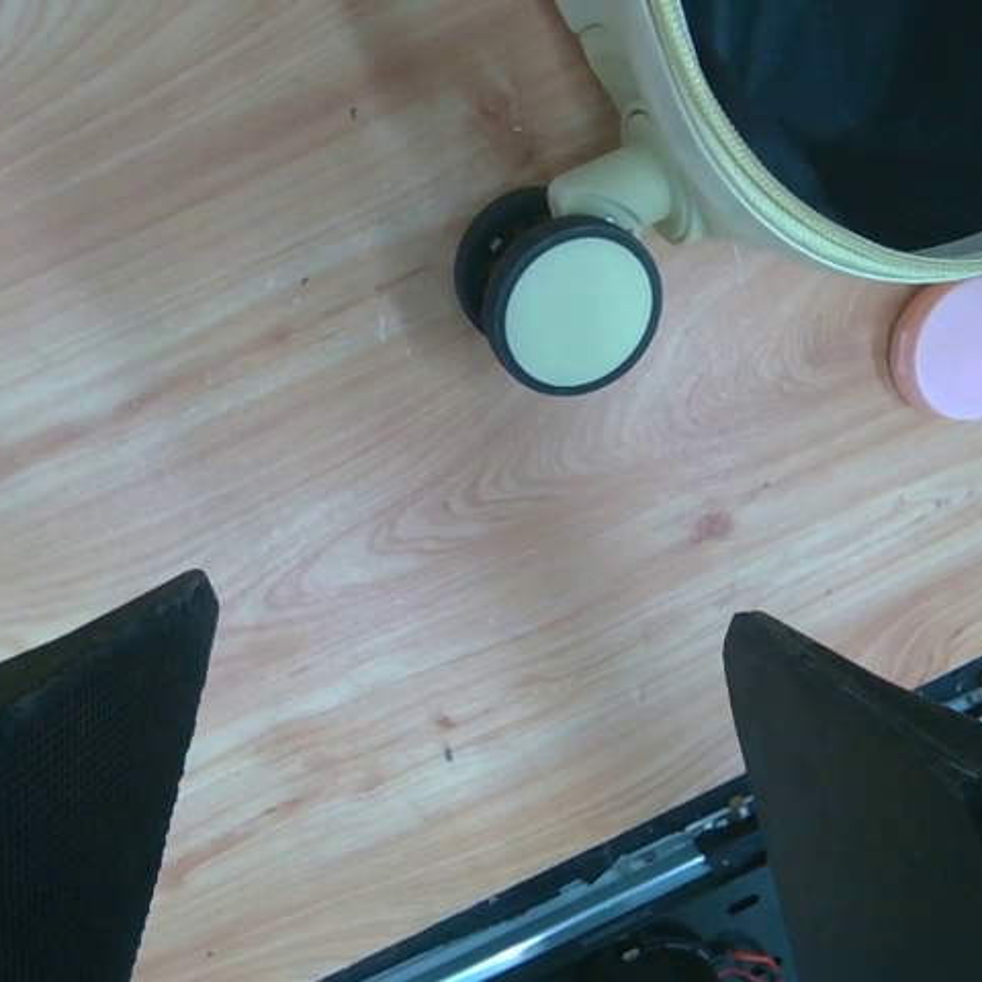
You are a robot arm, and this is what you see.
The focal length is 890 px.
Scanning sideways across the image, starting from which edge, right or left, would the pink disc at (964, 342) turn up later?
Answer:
left
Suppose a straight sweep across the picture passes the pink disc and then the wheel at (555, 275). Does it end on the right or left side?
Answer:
left
